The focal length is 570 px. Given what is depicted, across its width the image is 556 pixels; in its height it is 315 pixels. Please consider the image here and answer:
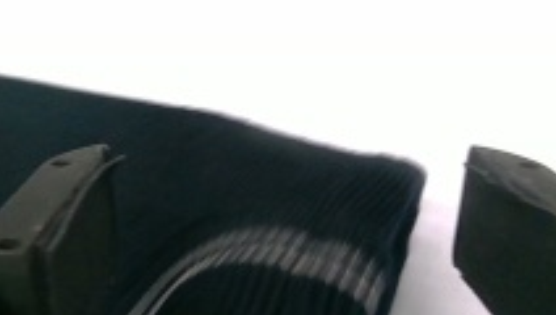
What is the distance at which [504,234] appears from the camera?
9.1 centimetres

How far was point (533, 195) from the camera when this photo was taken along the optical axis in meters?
0.086

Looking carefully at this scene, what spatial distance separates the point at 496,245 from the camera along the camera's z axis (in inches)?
3.66

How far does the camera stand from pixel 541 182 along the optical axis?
0.090 m

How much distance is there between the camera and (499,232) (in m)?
0.092

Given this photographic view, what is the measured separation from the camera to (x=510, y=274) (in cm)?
9.0
